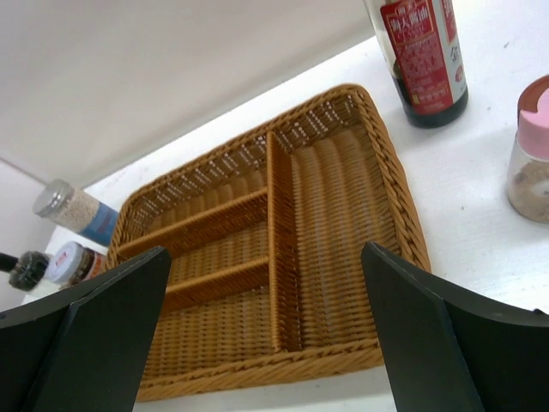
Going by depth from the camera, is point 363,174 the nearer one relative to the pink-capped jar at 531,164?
No.
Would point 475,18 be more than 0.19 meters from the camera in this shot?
Yes.
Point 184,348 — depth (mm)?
379 millimeters.
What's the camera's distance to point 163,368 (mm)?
380 millimeters.
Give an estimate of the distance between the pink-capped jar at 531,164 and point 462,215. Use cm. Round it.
8 centimeters.
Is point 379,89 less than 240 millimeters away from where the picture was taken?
No.
